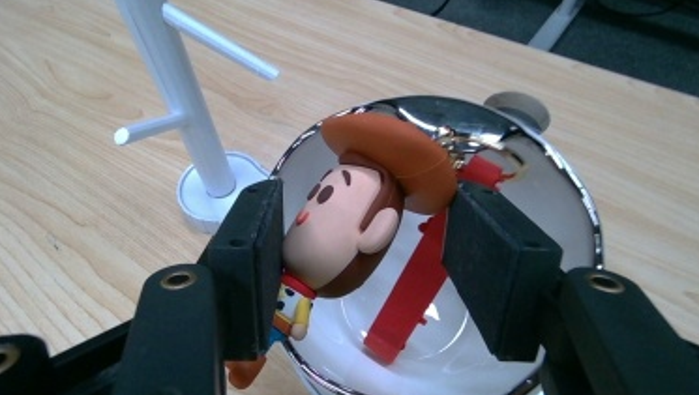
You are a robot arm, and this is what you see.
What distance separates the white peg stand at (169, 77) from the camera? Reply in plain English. 0.185 m.
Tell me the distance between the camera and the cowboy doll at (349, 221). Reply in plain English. That's 0.094 m.
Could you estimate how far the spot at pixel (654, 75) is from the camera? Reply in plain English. Around 1.287 m.
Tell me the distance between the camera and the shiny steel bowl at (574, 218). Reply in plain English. Maybe 0.155 m.
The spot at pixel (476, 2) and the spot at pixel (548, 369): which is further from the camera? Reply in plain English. The spot at pixel (476, 2), by depth.
